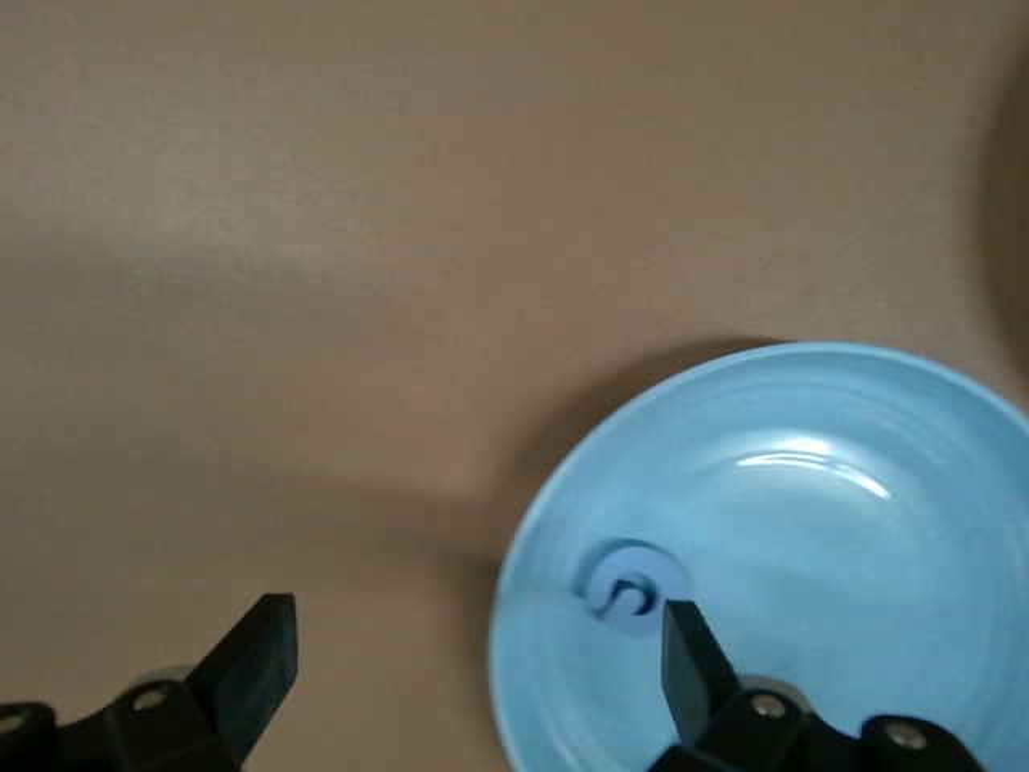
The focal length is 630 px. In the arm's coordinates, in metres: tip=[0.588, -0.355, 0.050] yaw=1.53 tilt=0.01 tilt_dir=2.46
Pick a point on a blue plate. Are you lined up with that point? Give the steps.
Blue plate: pixel (824, 491)
Going straight down, the gripper lands at: (489, 556)
Gap right in the image ≈ 0.114 m
Gap up in the image ≈ 0.022 m
Image right, in the arm's axes = (cos(yaw), sin(yaw)) = (cos(1.53), sin(1.53)) = (0.041, 0.999)
Image up, in the arm's axes = (-sin(yaw), cos(yaw)) = (-0.999, 0.041)
Move = gap right × image right + gap up × image up = 0.114 × (0.041, 0.999) + 0.022 × (-0.999, 0.041) = (-0.017, 0.115) m
Goal = tip + move = (0.588, -0.355) + (-0.017, 0.115) = (0.571, -0.240) m
Distance to move = √((-0.017)² + 0.115²) = 0.116 m
Lined up (within 0.02 m)? 0.116 ≥ 0.02, so no
